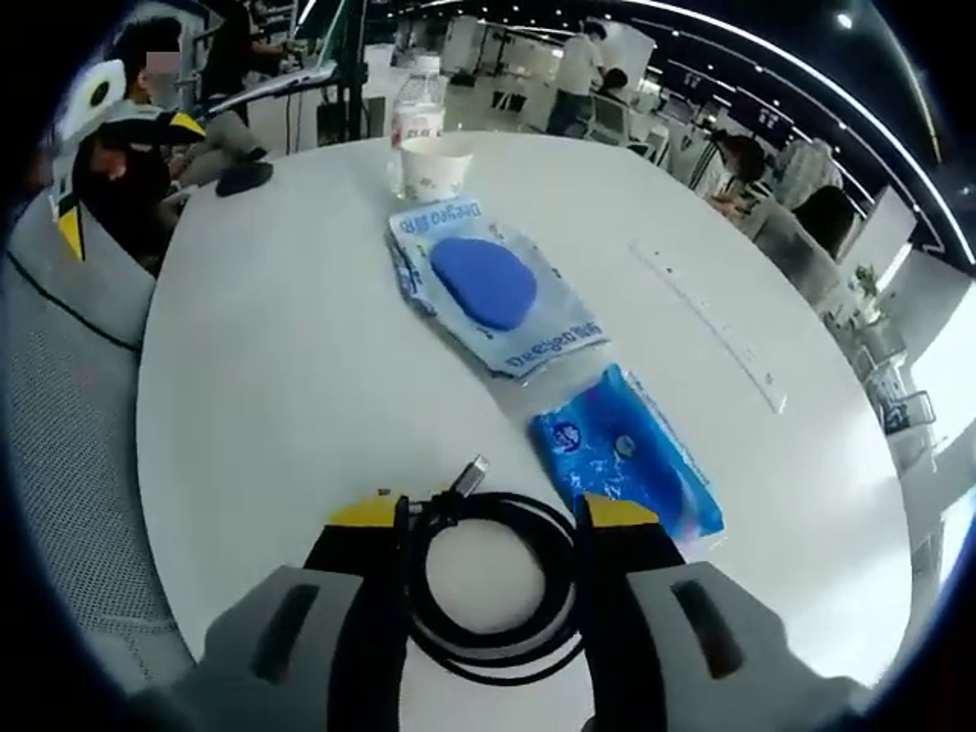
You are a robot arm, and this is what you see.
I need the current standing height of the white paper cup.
81 millimeters
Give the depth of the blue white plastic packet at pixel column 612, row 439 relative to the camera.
188 millimeters
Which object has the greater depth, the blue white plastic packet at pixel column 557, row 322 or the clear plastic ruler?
the clear plastic ruler
